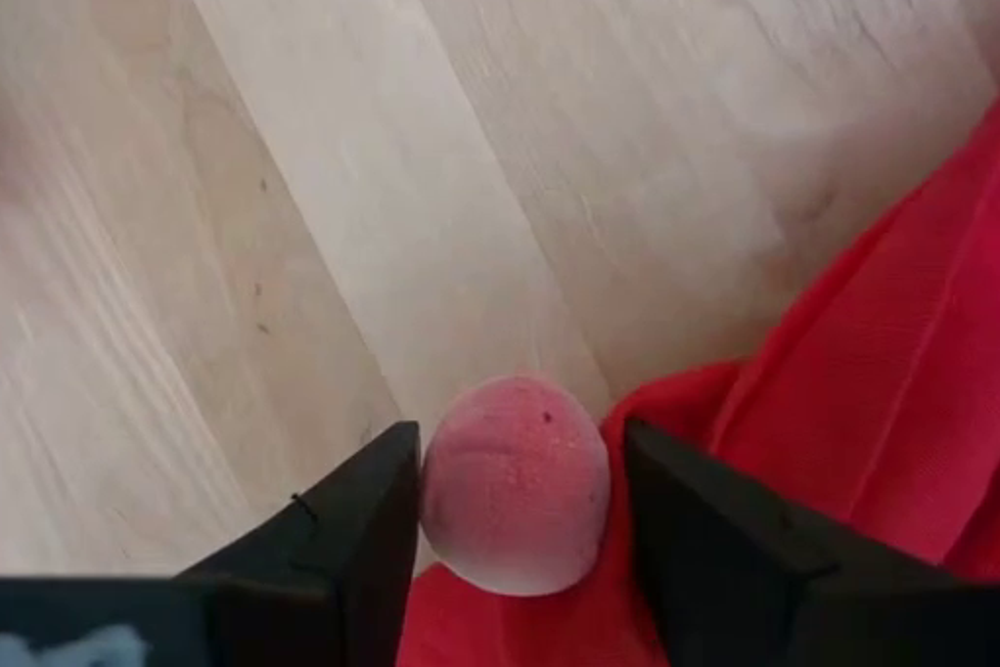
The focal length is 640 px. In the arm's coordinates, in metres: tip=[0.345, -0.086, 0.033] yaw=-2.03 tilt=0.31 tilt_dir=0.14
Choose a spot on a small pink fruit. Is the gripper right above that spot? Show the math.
Small pink fruit: at (515, 486)
Where the gripper would land: (516, 446)
Gap right in the image ≈ 0.001 m
Gap up in the image ≈ -0.003 m
Image right, in the arm's axes = (cos(yaw), sin(yaw)) = (cos(-2.03), sin(-2.03)) = (-0.443, -0.896)
Image up, in the arm's axes = (-sin(yaw), cos(yaw)) = (0.896, -0.443)
Move = gap right × image right + gap up × image up = 0.001 × (-0.443, -0.896) + (-0.003) × (0.896, -0.443) = (-0.003, 0.000) m
Goal = tip + move = (0.345, -0.086) + (-0.003, 0.000) = (0.342, -0.086) m
Length of the move = √((-0.003)² + 0.000²) = 0.003 m
Lined up (within 0.02 m)? 0.003 < 0.02, so yes
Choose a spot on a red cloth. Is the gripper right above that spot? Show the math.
Red cloth: at (922, 374)
Where the gripper would land: (516, 446)
Gap right in the image ≈ 0.073 m
Gap up in the image ≈ 0.010 m
Image right, in the arm's axes = (cos(yaw), sin(yaw)) = (cos(-2.03), sin(-2.03)) = (-0.443, -0.896)
Image up, in the arm's axes = (-sin(yaw), cos(yaw)) = (0.896, -0.443)
Move = gap right × image right + gap up × image up = 0.073 × (-0.443, -0.896) + 0.010 × (0.896, -0.443) = (-0.023, -0.070) m
Goal = tip + move = (0.345, -0.086) + (-0.023, -0.070) = (0.322, -0.156) m
Length of the move = √((-0.023)² + (-0.070)²) = 0.074 m
Lined up (within 0.02 m)? 0.074 ≥ 0.02, so no
